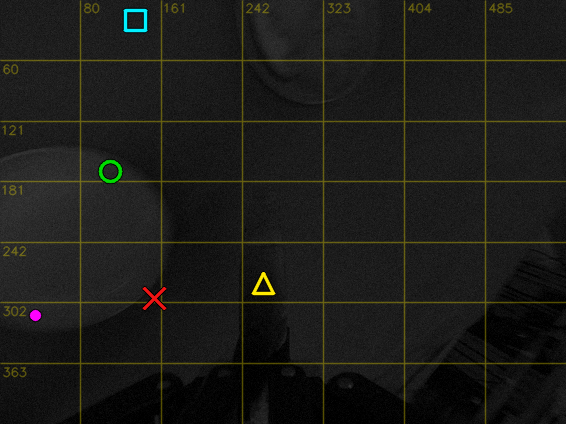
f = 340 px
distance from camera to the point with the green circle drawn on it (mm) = 378
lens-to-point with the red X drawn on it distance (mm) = 448
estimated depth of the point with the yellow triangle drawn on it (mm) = 132
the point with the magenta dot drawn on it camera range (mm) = 368
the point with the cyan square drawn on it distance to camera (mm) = 363
